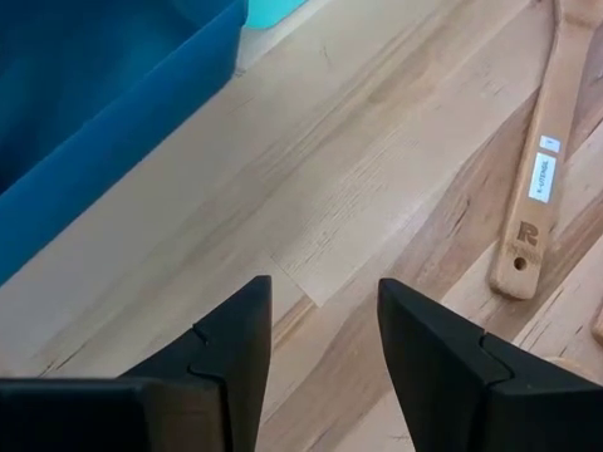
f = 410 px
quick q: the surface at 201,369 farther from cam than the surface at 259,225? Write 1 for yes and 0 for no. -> 0
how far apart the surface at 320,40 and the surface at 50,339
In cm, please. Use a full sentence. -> distance from the surface at 320,40 to the surface at 50,339 is roughly 23.3 centimetres
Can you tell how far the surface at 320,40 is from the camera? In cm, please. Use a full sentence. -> Relative to the camera, the surface at 320,40 sits at a depth of 25.8 centimetres.
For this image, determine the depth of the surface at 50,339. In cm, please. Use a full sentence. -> The surface at 50,339 has a depth from the camera of 20.5 centimetres.
